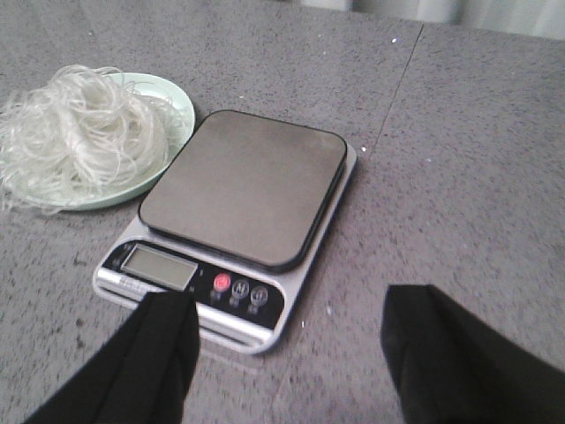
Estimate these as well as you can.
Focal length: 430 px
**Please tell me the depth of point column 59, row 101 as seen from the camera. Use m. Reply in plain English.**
Point column 59, row 101 is at a depth of 0.373 metres.

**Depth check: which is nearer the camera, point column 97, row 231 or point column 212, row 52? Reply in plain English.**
Between point column 97, row 231 and point column 212, row 52, the one closer to the camera is point column 97, row 231.

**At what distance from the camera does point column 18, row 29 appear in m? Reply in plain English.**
The z-distance from the camera to point column 18, row 29 is 0.612 metres.

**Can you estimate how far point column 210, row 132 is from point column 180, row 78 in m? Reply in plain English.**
From point column 180, row 78 to point column 210, row 132 it is 0.159 metres.

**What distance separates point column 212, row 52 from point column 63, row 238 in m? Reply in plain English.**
The real-world distance between point column 212, row 52 and point column 63, row 238 is approximately 0.294 metres.

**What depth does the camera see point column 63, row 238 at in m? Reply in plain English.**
The distance from the camera to point column 63, row 238 is 0.376 metres.

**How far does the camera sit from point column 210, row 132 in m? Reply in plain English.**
Looking through the camera, point column 210, row 132 is about 0.392 metres away.

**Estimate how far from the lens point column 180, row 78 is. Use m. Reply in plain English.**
Point column 180, row 78 has a depth from the camera of 0.516 metres.

